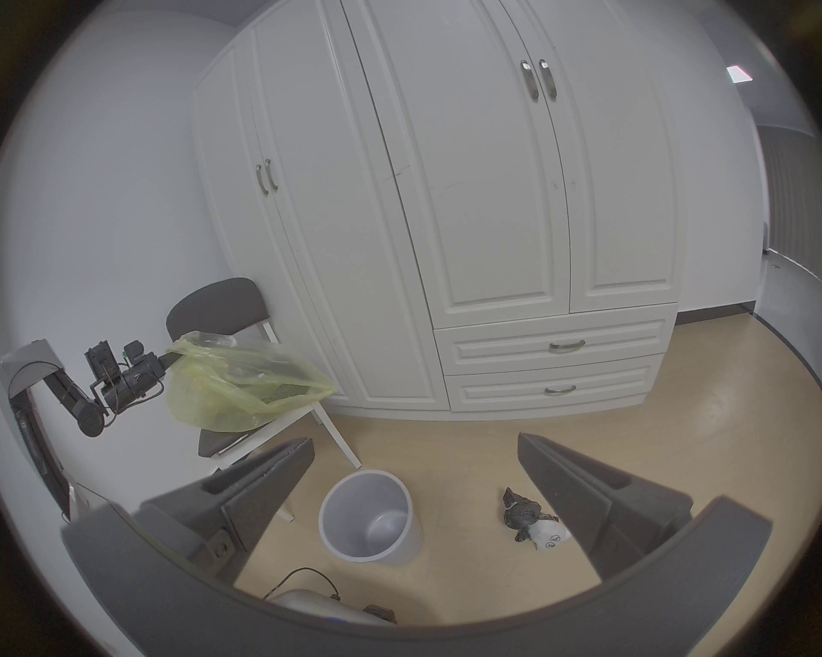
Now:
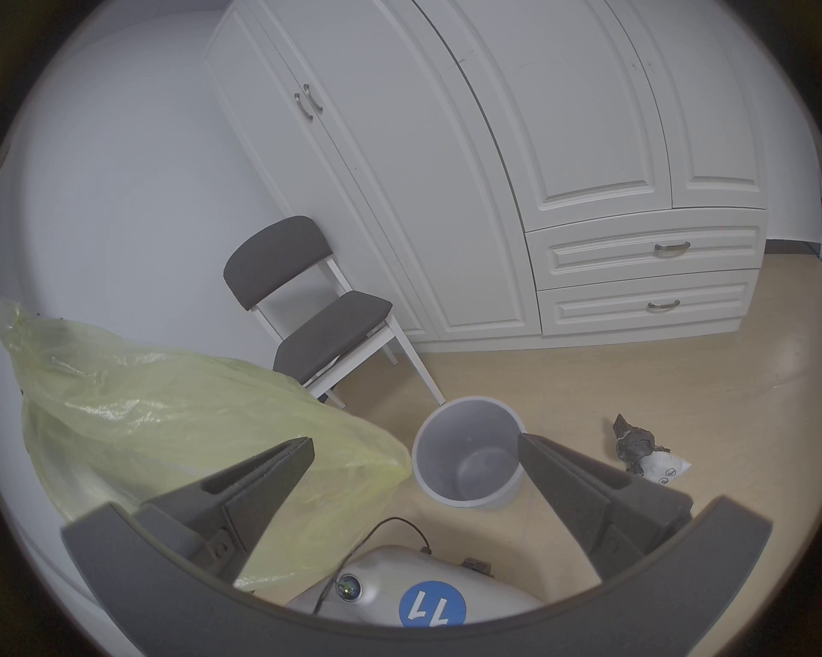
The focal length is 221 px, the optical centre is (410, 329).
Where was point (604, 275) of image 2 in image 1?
[503, 367]
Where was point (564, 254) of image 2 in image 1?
[467, 349]
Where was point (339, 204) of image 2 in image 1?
[280, 276]
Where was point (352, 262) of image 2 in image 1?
[286, 327]
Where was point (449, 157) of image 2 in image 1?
[375, 259]
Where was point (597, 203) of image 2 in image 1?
[497, 310]
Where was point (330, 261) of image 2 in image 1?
[266, 324]
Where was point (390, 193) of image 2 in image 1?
[324, 278]
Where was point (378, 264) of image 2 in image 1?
[309, 334]
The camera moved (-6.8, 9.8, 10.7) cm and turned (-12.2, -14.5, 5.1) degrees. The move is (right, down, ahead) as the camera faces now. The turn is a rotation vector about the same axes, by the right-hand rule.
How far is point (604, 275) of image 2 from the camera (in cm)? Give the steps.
Same point in image 1: (503, 367)
Lens distortion: too large to triangulate
Estimated depth ≈ 47.5 cm
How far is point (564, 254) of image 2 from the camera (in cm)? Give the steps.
Same point in image 1: (467, 349)
Lens distortion: too large to triangulate
Estimated depth ≈ 49.3 cm
